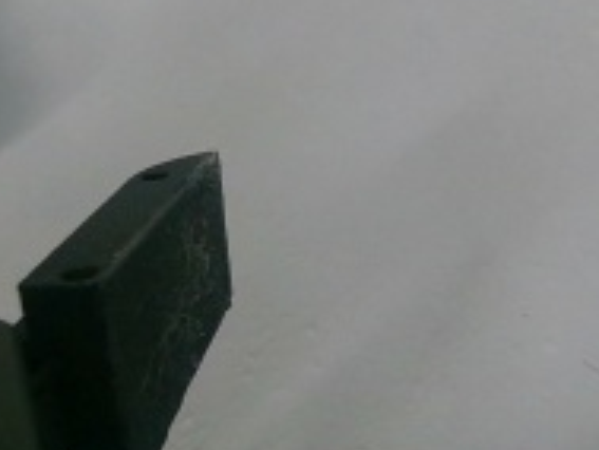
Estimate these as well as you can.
- The spot at (251,308) further away than the spot at (131,14)? (Y/N)
- N
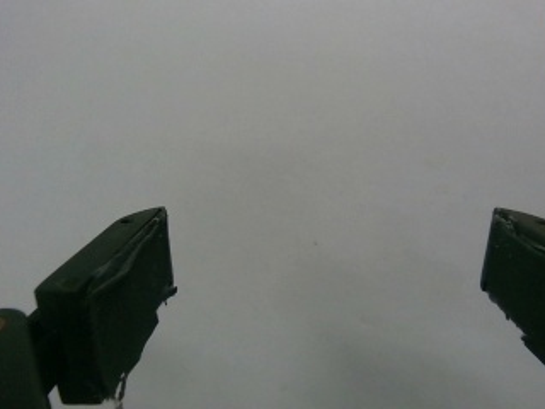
- The spot at (198,360) further away than the spot at (501,36)? (Y/N)
- N
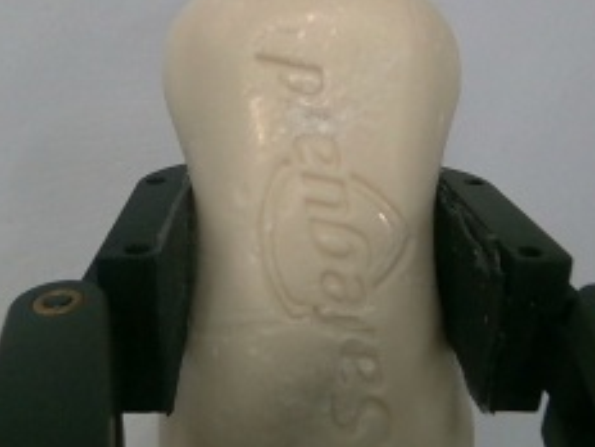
- The spot at (26,245) further away than the spot at (275,119)? (Y/N)
- Y
